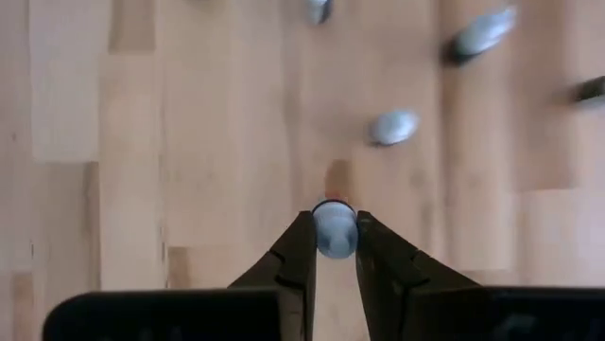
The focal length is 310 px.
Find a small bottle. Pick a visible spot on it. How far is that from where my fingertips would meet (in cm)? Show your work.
Where the fingertips would meet: at (337, 223), depth ≈ 10.9 cm
Small bottle: at (479, 37), depth ≈ 16.2 cm
Forward = object depth - fingertip depth = 16.2 - 10.9 = 5.3 cm
Right of the fingertips ≈ 8.1 cm
Down from the fingertips ≈ -9.0 cm
Straight-line distance = √(forward² + right² + down²) = √(5.3² + 8.1² + (-9.0)²) = 13.2 cm
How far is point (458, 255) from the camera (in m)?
0.194
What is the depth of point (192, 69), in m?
0.199
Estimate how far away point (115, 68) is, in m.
0.199
